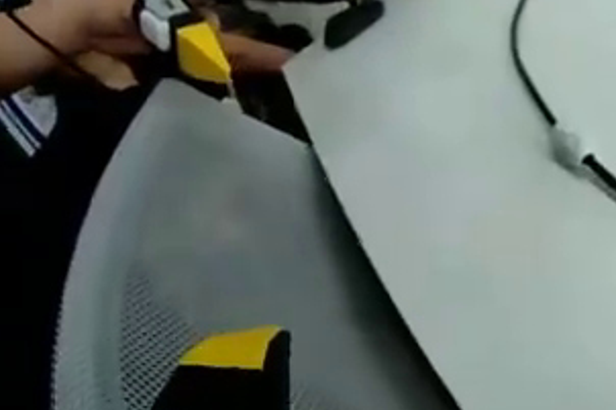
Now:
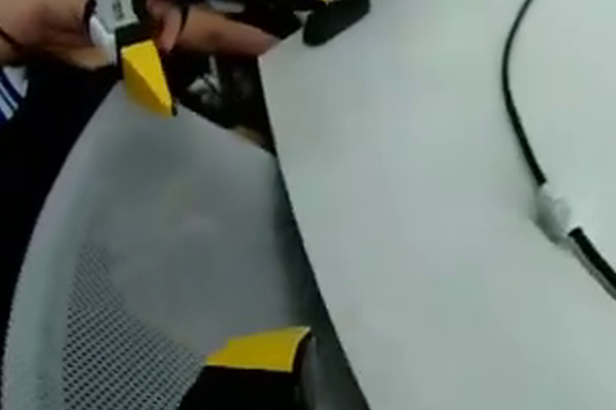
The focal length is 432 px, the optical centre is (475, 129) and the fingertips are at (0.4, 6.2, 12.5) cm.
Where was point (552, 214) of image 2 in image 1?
[566, 146]
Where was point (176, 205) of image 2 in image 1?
[218, 201]
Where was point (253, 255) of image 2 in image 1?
[297, 236]
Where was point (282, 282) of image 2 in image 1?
[328, 256]
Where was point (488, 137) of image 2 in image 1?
[505, 100]
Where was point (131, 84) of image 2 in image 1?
[189, 58]
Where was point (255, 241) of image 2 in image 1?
[298, 224]
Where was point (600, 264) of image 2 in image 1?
[615, 184]
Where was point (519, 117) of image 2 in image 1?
[532, 81]
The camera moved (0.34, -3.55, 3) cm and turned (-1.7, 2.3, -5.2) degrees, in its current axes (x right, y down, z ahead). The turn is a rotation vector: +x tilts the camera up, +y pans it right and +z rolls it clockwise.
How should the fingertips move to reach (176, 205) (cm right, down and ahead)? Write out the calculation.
In image 1: (218, 201)
Lens distortion: too large to triangulate
Depth: about 25.1 cm
Right of the camera: about -21.3 cm
Down from the camera: about 5.4 cm
From the fingertips = (right, down, depth) - fingertips = (-21.3, 5.4, 25.1) - (0.4, 6.2, 12.5) = (-21.7, -0.8, 12.6) cm
Is that point where the fingertips would close? no
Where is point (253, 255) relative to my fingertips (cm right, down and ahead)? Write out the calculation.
In image 1: (297, 236)
Lens distortion: too large to triangulate
Depth: about 27.5 cm
Right of the camera: about -16.1 cm
Down from the camera: about 9.2 cm
From the fingertips = (right, down, depth) - fingertips = (-16.1, 9.2, 27.5) - (0.4, 6.2, 12.5) = (-16.5, 3.0, 15.0) cm
Is that point where the fingertips would close? no
